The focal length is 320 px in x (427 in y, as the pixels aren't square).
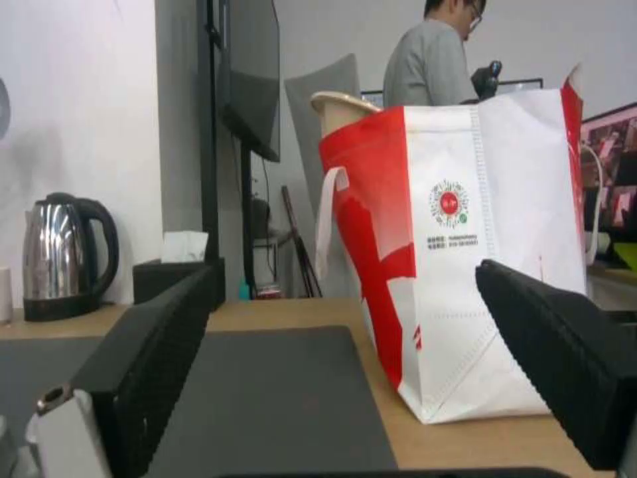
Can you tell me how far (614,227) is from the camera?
3.651 feet

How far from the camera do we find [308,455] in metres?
0.340

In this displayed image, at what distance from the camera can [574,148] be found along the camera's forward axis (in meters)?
0.370

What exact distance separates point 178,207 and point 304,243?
211.4 cm

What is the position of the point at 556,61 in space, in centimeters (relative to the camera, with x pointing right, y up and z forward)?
(201.2, 115.2, 268.6)

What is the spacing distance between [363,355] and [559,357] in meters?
0.517

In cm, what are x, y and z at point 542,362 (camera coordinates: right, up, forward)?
(6.5, -2.7, 9.2)

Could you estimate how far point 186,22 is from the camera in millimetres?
1053

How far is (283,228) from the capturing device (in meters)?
3.073

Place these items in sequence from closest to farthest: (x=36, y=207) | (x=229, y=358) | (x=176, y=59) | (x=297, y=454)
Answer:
(x=297, y=454) → (x=229, y=358) → (x=36, y=207) → (x=176, y=59)

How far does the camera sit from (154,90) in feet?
2.876

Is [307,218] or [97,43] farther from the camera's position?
[307,218]

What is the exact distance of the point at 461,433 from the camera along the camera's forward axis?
36.7 centimetres

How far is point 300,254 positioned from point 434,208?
267.8 centimetres

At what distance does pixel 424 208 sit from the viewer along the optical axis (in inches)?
14.86

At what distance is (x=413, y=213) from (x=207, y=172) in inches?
31.99

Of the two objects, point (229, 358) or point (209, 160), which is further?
point (209, 160)

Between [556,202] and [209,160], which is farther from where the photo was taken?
[209,160]

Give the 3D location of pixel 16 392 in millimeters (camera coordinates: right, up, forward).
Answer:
(-417, -156, 424)

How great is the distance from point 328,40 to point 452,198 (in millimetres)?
2758

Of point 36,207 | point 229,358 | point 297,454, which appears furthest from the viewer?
point 36,207

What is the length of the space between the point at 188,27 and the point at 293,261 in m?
2.187

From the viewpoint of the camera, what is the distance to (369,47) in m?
2.808
